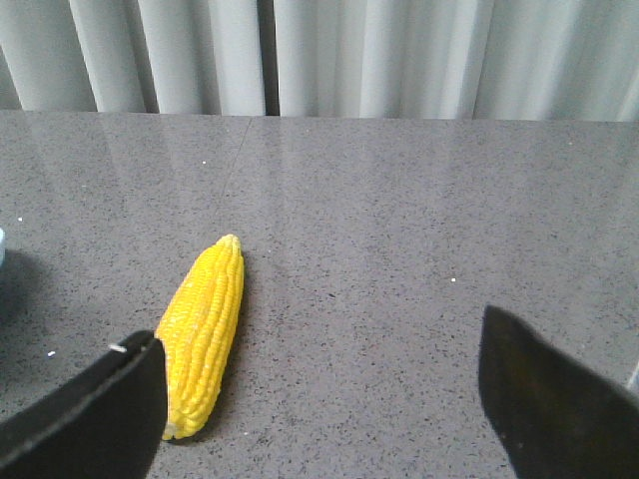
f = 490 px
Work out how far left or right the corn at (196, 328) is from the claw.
For the corn at (196, 328): 8.2 cm left.
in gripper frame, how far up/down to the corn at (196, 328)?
Move the gripper 10.1 cm down.
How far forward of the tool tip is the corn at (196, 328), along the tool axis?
Something like 17.6 cm.
